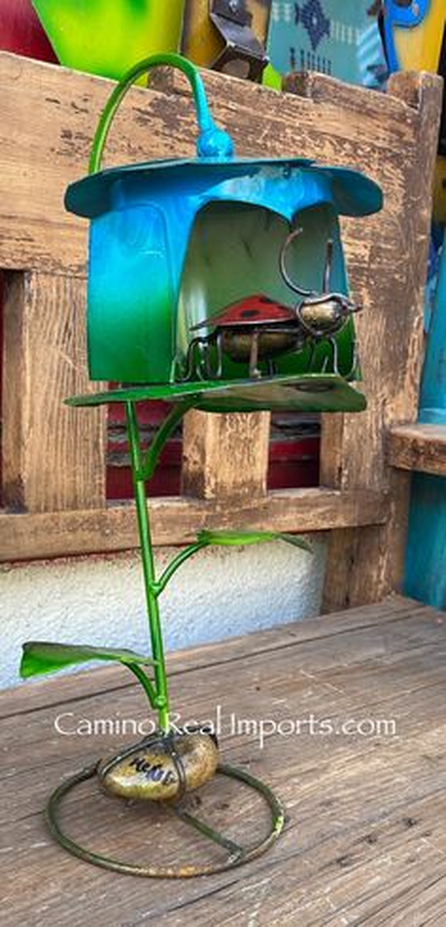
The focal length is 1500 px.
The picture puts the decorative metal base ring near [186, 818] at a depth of 88.3 cm.
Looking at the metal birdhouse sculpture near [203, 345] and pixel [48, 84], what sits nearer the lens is the metal birdhouse sculpture near [203, 345].
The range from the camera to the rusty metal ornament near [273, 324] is 79.3 cm.
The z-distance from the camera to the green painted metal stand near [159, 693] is 88.0 cm.
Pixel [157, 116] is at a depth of 119.0 cm.
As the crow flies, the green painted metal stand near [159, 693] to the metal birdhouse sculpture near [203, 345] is 20.6 cm.
